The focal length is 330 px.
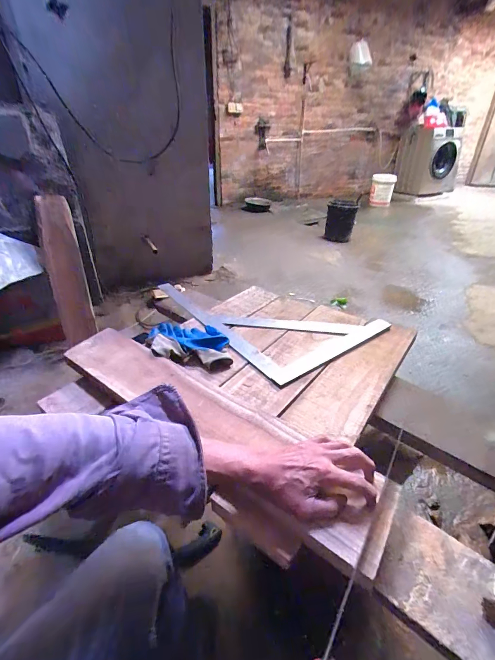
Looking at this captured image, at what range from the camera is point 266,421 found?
55.3cm

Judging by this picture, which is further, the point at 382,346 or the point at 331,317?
the point at 331,317

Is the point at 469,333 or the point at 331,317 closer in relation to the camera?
the point at 331,317

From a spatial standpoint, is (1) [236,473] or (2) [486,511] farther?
(2) [486,511]

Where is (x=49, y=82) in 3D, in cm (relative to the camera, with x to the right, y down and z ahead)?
(-69.5, -86.9, 114.8)

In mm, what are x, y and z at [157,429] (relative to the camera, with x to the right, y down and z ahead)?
(-101, 112, 368)

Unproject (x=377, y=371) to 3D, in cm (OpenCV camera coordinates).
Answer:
(28.8, 9.3, 72.5)

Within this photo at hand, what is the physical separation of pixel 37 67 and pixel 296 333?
1256mm

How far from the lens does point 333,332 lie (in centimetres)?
85.0

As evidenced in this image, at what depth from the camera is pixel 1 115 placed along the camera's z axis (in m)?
1.235

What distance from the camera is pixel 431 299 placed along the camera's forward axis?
223.5cm

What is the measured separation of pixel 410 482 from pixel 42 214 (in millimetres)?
1750

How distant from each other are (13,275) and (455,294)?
254.7 cm

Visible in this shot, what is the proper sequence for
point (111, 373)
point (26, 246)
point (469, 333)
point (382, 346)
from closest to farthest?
point (111, 373), point (382, 346), point (26, 246), point (469, 333)

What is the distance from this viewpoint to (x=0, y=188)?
130.8 centimetres

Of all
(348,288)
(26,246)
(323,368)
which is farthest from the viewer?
(348,288)

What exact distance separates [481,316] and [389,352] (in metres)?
1.711

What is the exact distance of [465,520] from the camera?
975 millimetres

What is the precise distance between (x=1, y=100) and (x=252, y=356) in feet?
4.547

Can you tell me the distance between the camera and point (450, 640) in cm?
37.5

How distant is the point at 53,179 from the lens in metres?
1.407

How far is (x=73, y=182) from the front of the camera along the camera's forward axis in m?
1.425

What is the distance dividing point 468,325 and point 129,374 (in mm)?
2041
